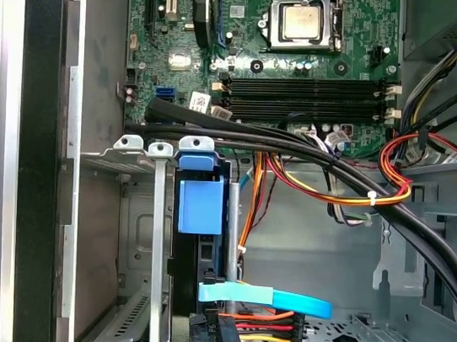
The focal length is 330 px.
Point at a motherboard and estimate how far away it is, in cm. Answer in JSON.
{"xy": [270, 57], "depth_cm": 30.5}
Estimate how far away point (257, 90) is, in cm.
29.9
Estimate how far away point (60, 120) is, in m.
0.155
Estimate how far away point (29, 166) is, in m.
0.154
